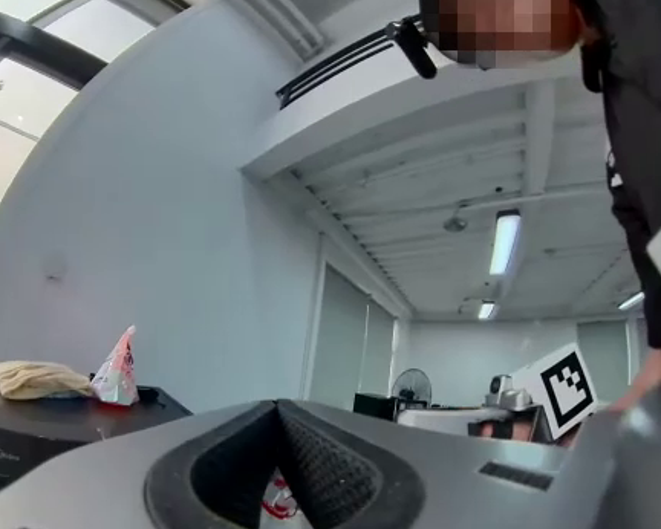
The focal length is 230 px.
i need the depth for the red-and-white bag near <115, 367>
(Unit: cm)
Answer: Estimated at 43.7cm.
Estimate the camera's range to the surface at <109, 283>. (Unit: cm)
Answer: Close to 77.7cm.
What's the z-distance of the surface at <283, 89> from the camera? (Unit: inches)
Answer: 85.7in.
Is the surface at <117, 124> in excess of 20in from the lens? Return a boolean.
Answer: true
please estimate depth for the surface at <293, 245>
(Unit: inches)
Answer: About 81.6in from the camera.
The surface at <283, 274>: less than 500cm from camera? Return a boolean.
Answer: true
